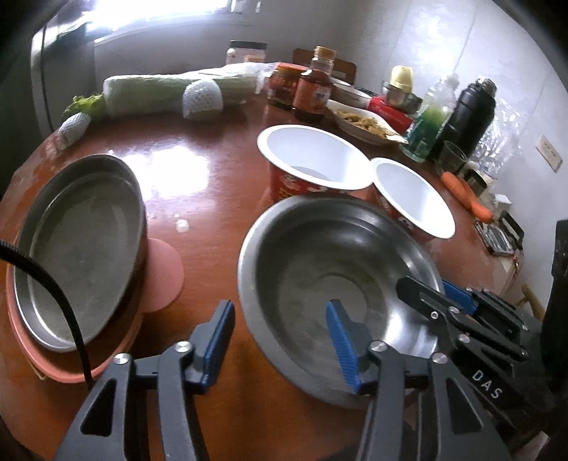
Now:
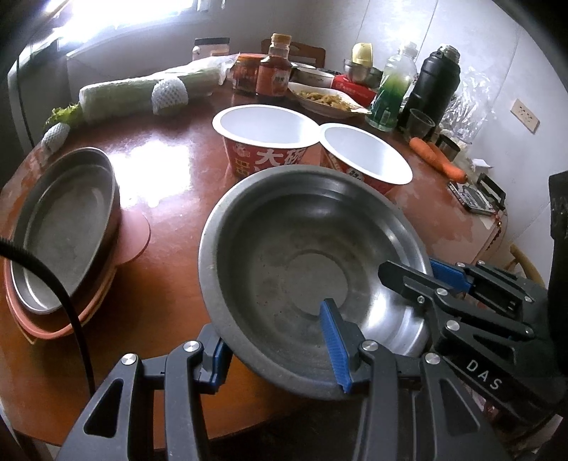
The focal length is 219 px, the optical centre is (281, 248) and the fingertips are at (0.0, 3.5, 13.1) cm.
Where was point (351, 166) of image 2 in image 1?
[402, 213]
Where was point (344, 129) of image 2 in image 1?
[391, 166]
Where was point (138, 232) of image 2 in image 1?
[170, 271]
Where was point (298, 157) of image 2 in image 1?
[345, 193]
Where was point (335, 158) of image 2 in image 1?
[388, 203]
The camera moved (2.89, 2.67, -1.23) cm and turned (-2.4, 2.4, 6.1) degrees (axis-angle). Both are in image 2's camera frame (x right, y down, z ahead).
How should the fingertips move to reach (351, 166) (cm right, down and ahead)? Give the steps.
Same point in image 1: (402, 213)
Lens distortion: too large to triangulate
Depth by eye ≈ 16.5 cm
Right of the camera ≈ 5.8 cm
Down from the camera ≈ -6.8 cm
From the fingertips = (right, down, depth) - fingertips = (5.8, -6.8, 16.5) - (0.0, 3.5, 13.1) = (5.8, -10.3, 3.4) cm
Would closing now pinch that exact spot? no
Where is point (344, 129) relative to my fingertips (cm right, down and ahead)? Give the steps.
Same point in image 1: (391, 166)
Lens distortion: too large to triangulate
Depth by eye ≈ 21.6 cm
Right of the camera ≈ 7.1 cm
Down from the camera ≈ -13.6 cm
From the fingertips = (right, down, depth) - fingertips = (7.1, -13.6, 21.6) - (0.0, 3.5, 13.1) = (7.1, -17.1, 8.5) cm
Would closing now pinch that exact spot? no
